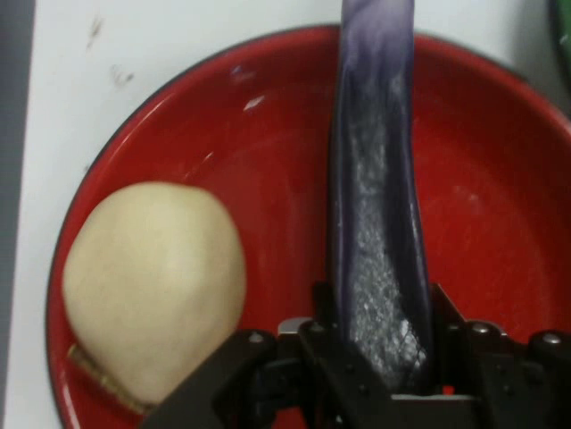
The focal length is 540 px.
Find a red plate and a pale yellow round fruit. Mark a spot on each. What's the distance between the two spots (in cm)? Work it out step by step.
Red plate: at (499, 179), depth ≈ 24.0 cm
Pale yellow round fruit: at (151, 286), depth ≈ 20.1 cm
Offset in the image plane ≈ 15.0 cm
Depth offset = 24.0 - 20.1 = 3.9 cm
Straight-line distance = √(offset in the image plane² + depth offset²) = √(15.0² + 3.9²) = 15.5 cm
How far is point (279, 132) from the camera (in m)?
0.268
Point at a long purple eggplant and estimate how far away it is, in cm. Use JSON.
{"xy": [374, 233], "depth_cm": 17.4}
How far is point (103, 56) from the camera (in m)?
0.303
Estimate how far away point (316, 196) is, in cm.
25.9
